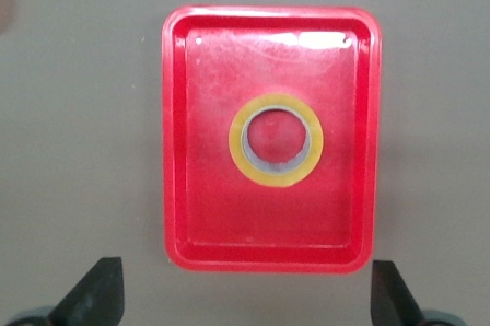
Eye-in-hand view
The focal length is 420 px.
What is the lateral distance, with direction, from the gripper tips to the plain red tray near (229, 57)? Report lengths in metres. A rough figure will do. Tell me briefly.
Something like 0.05 meters to the left.
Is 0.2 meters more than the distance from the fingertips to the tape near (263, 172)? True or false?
false
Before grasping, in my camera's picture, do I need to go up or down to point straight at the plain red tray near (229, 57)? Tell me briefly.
In the picture, up.
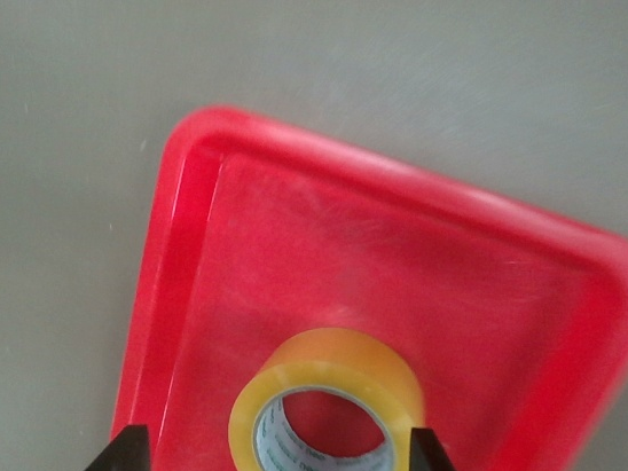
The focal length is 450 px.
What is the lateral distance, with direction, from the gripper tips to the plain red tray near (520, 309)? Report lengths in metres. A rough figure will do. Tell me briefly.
Something like 0.13 meters to the right.
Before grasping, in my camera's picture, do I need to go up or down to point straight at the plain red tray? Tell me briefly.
In the picture, up.
